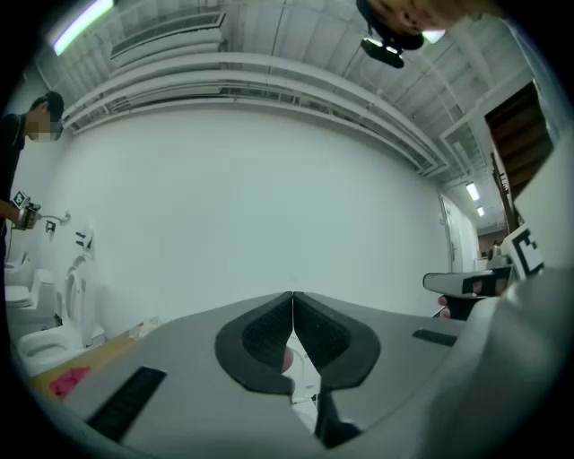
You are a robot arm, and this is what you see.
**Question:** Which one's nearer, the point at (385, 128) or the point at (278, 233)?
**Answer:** The point at (278, 233).

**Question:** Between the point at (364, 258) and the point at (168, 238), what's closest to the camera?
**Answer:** The point at (168, 238).

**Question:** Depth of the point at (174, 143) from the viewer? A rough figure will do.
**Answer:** 81 cm.

